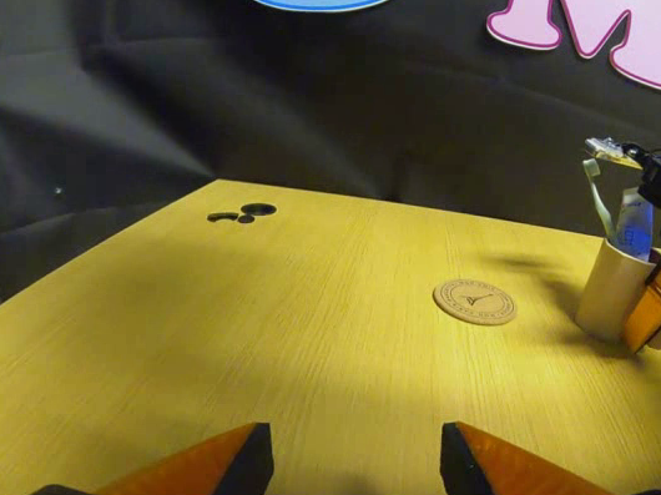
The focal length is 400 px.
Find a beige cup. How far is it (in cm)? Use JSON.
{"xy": [611, 289], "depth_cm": 33.4}
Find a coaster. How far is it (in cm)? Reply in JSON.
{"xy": [473, 302], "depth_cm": 39.6}
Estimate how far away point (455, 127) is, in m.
0.585
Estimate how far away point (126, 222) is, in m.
0.636
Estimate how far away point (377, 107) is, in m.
0.579
